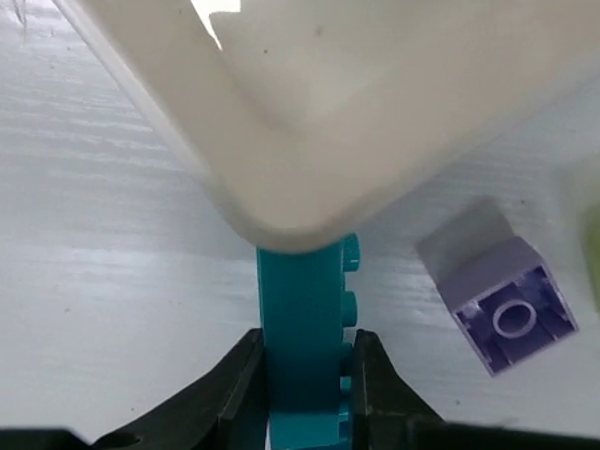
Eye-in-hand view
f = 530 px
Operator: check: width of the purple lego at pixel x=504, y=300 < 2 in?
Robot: Yes.
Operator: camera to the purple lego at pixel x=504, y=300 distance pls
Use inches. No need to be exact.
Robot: The camera is 6 in from the purple lego at pixel x=504, y=300.
